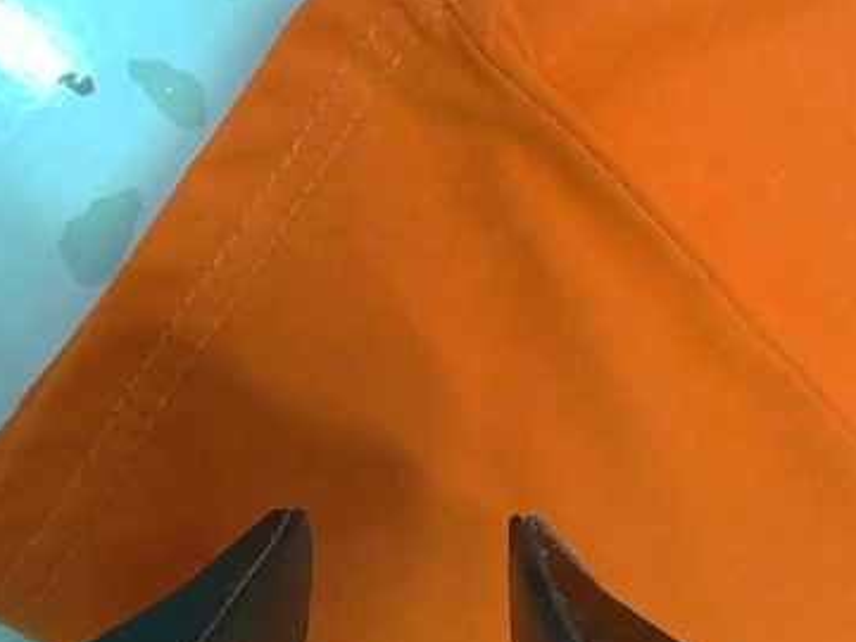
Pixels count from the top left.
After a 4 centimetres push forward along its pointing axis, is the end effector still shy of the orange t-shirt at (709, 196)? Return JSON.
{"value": true}
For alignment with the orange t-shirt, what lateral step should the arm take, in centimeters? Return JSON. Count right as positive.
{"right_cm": 6.0}
